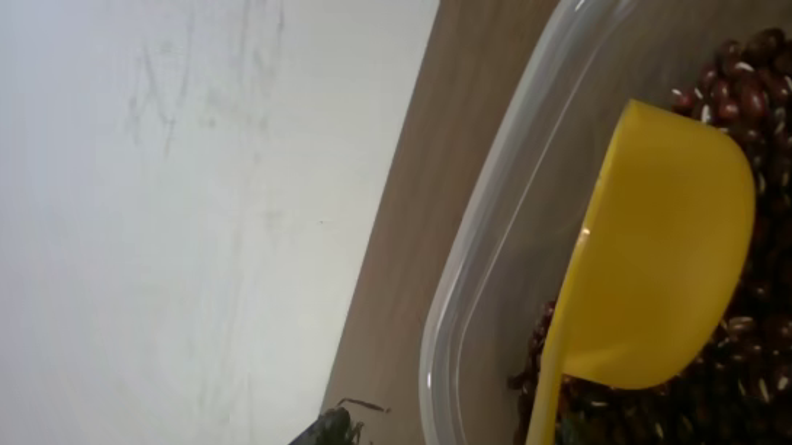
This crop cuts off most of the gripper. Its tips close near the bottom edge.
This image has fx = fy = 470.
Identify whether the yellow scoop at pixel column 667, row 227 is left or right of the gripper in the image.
right

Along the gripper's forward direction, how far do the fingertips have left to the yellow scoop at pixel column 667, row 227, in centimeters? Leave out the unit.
1.5

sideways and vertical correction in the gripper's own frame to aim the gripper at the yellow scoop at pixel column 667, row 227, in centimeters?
right by 4.1, up by 3.9

